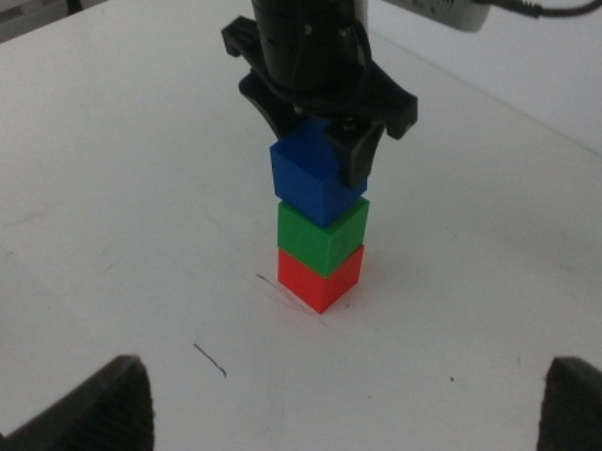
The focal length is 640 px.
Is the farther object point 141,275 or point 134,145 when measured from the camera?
point 134,145

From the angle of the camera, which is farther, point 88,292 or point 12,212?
point 12,212

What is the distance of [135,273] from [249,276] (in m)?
0.097

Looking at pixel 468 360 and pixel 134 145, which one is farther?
pixel 134 145

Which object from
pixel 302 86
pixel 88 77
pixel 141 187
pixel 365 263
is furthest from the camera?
pixel 88 77

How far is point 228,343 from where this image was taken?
508 mm

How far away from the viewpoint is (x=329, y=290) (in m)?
0.517

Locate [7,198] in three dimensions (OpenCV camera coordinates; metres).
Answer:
(-0.271, -0.025, 0.600)

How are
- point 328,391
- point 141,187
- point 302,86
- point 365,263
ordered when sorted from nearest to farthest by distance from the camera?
point 302,86 → point 328,391 → point 365,263 → point 141,187

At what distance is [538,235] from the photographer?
0.610 metres

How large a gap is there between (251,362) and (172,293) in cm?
9.3

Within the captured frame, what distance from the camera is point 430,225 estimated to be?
2.002 ft

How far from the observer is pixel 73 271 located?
21.56 inches

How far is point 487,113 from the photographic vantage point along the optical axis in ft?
2.402

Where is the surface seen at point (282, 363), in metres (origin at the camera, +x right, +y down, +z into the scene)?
(-0.014, 0.107, 0.499)

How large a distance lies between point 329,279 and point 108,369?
399 mm

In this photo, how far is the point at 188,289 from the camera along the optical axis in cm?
54.2

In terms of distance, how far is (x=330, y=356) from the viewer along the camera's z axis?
0.507 meters

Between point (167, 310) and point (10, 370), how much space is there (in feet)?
0.399

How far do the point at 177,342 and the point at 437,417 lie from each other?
208 millimetres

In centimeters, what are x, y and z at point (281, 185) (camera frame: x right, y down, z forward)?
(-1.4, -2.8, 45.6)

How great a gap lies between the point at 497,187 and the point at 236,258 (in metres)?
0.278

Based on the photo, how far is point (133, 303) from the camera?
528mm
